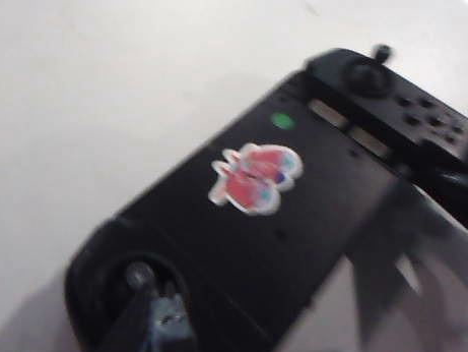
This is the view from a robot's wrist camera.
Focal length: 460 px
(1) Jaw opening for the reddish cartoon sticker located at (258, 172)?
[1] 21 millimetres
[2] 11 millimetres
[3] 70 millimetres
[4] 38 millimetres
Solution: 4
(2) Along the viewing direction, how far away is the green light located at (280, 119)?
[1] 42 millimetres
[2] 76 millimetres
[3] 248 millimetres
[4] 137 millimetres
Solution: 3
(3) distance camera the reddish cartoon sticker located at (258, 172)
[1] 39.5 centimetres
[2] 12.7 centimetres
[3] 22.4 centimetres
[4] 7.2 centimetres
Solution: 3
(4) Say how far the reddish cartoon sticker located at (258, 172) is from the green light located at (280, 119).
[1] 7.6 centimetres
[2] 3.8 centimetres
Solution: 2
